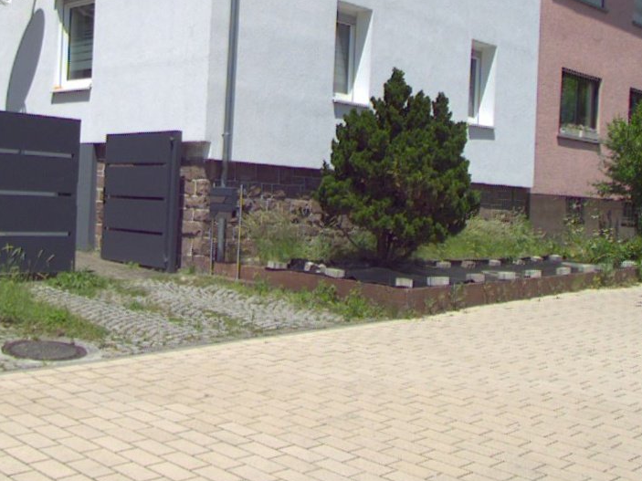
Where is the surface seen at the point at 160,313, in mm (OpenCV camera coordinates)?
(-1568, 691, 8741)

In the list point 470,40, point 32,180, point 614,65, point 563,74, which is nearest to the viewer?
point 32,180

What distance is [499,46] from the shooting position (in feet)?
55.8

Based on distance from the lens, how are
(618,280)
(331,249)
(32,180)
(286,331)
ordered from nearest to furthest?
(286,331) < (32,180) < (331,249) < (618,280)

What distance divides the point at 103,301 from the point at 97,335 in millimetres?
1724

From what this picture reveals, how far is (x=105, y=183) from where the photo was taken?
1265cm

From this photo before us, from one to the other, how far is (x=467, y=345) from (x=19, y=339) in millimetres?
3827

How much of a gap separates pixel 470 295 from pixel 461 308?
12.5 inches

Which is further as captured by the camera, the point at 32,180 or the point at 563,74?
the point at 563,74

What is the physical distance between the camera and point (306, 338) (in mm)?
8020

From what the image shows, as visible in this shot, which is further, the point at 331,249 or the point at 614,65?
the point at 614,65

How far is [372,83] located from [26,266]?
6.54 meters

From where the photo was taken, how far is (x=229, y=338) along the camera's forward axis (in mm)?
7815

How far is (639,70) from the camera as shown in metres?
22.2

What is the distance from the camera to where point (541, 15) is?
18.0 metres

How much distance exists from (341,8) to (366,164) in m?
3.35

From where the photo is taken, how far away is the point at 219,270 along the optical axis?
1149cm

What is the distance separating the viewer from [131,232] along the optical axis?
473 inches

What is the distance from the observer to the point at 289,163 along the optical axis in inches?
499

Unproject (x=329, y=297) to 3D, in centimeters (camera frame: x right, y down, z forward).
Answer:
(6, 59, 1024)

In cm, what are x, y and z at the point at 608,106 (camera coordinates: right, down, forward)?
(608, -282, 2106)

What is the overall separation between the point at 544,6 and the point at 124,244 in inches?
398
